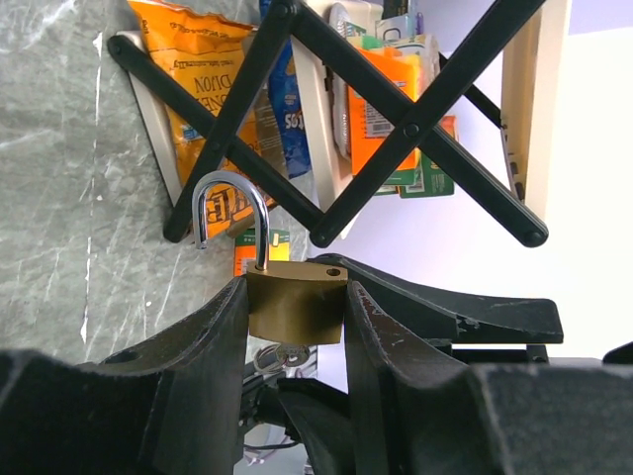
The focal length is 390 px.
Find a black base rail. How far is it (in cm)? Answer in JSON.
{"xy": [291, 17], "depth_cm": 32.2}
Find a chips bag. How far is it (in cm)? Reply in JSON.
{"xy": [196, 48], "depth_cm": 45.6}
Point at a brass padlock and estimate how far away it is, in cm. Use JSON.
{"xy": [295, 297], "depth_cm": 14.4}
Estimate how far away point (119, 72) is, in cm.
42.8
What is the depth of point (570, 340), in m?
0.779
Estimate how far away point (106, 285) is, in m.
0.420
